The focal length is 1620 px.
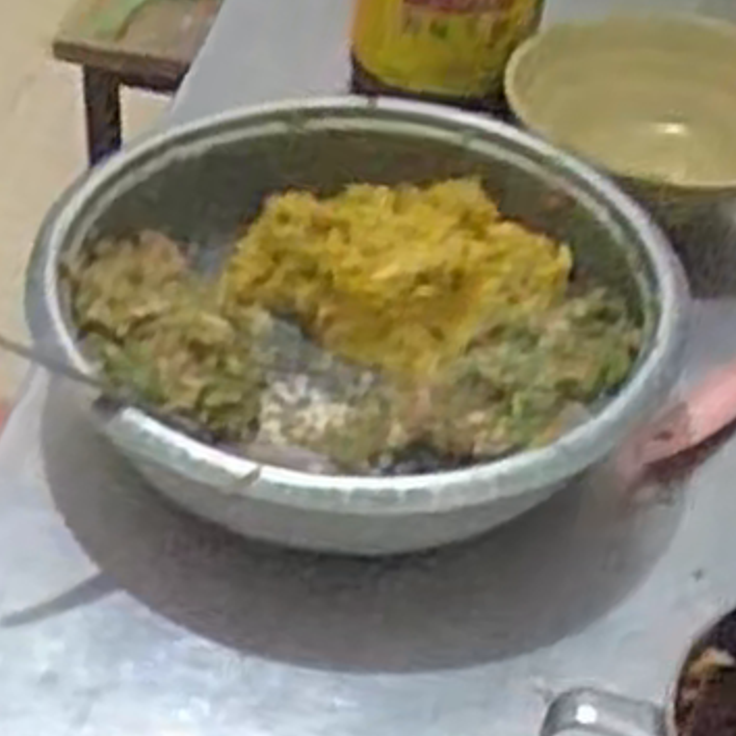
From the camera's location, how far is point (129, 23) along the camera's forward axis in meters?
1.595

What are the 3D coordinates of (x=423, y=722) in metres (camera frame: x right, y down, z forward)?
(0.022, 0.143, 0.648)

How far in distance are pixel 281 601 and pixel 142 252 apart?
0.195m

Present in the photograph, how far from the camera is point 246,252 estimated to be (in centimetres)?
83.2

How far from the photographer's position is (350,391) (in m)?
0.789

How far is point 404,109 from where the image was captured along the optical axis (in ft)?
2.771

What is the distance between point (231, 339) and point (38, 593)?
14.6 centimetres

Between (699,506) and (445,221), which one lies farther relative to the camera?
(445,221)

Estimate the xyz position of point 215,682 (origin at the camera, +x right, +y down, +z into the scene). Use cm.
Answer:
(-6.2, 12.9, 65.4)

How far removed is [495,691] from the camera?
2.177 ft

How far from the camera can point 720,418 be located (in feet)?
2.593

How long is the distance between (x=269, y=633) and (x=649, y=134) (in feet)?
1.281

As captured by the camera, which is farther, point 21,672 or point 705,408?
point 705,408

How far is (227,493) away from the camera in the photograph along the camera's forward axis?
2.107 feet

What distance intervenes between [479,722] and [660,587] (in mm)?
113

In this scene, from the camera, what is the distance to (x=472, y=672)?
26.43 inches

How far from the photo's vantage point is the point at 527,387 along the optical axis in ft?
2.335

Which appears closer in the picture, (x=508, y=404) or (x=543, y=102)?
(x=508, y=404)

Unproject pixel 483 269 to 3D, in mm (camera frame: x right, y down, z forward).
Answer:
(57, -49, 813)

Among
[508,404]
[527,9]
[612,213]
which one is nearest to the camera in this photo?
[508,404]

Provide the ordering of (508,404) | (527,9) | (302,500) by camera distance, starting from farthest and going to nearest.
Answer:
1. (527,9)
2. (508,404)
3. (302,500)

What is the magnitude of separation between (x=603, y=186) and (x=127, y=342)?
9.44 inches

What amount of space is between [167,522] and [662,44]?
39.9cm
